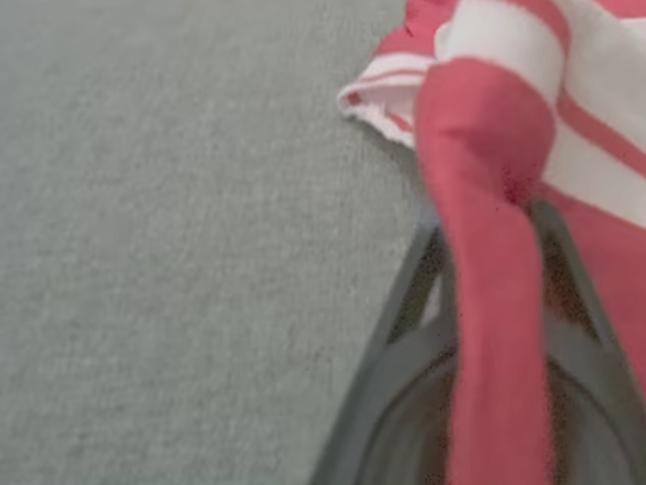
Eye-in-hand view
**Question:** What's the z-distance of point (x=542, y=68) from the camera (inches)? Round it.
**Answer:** Roughly 4 inches.

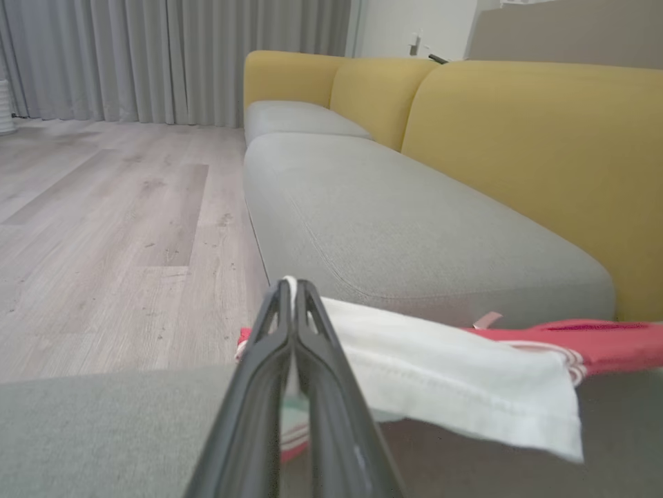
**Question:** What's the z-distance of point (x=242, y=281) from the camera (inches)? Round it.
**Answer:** Roughly 40 inches.

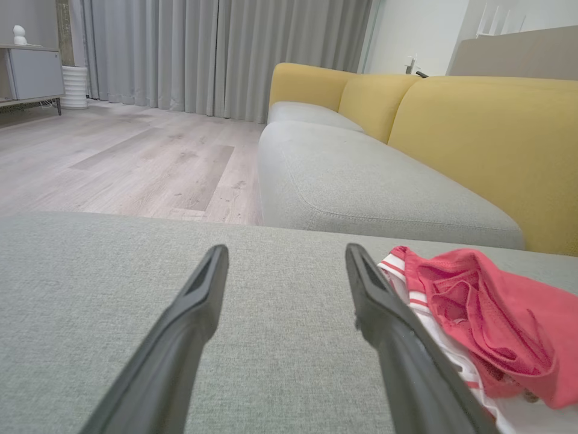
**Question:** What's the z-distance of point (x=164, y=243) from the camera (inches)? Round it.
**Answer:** Roughly 12 inches.

